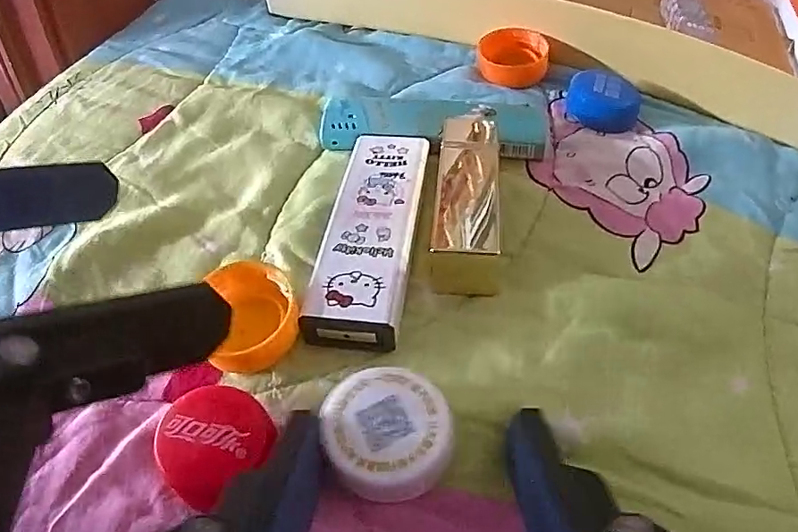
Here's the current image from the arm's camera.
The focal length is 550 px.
What's the depth of the blue cap at 601,98 in this frame? Answer in a sentence.
Answer:
It's roughly 196 millimeters from the lens.
Please work out how wide the white Hello Kitty box at 367,244 is. Tell me briefly.
Answer:
Something like 26 millimeters.
Can I get the width of the white cap at 387,432? Tell me briefly.
Answer:
Something like 28 millimeters.
What's the camera's distance to the gold box at 467,217? Answer in a sentence.
Answer:
I'd estimate 148 millimeters.
Which of the teal box at 416,119 and the red cap at 215,443 is at the front, depth-wise? Answer in a sentence.
Answer:
The red cap sits closer.
The white Hello Kitty box at 367,244 or the white cap at 387,432, farther from camera? Answer in a sentence.
Answer:
That would be the white Hello Kitty box.
